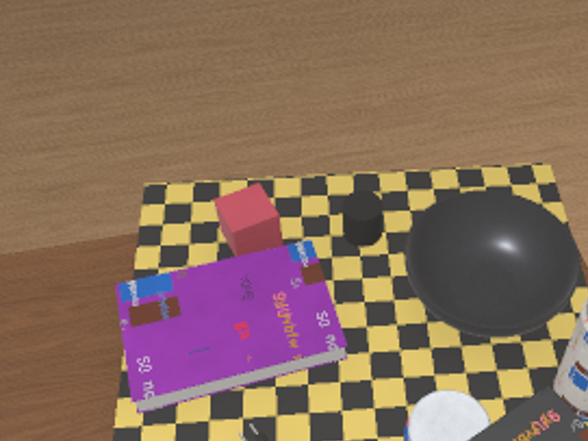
(1) depth from camera for the surface at 270,216
Solution: about 85.6 centimetres
(2) i need the depth for the surface at 77,155
Solution: about 236.3 centimetres
(3) The block seen at 248,220 and the cylinder seen at 363,218: distance?
Solution: about 12.4 centimetres
(4) How much more distant from the viewpoint is the surface at 168,122 than the bowl seen at 491,263?
Solution: about 157.8 centimetres
(5) For this image, is the surface at 372,159 less than 550 centimetres away from the camera?
Solution: yes
(6) Tell me the distance from the camera to the block seen at 248,220.
Solution: about 85.4 centimetres
(7) Need depth of the cylinder seen at 363,218 from the camera.
Solution: about 85.5 centimetres
